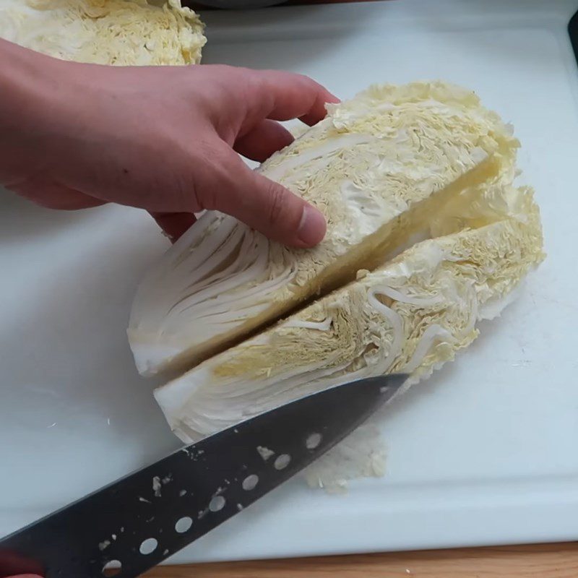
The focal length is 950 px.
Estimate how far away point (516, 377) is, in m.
0.52
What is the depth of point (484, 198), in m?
0.51
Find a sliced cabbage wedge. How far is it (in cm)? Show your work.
Pixel: (375, 318)
Endpoints: (173, 428), (540, 225)
Apparent size = √((540 − 173)² + (428 − 225)²) = 419 px
True size ≈ 21.5 cm
Depth = focal length × true size / apparent size = 950 × 21.5 / 419 = 48.7 cm
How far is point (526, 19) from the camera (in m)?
0.63
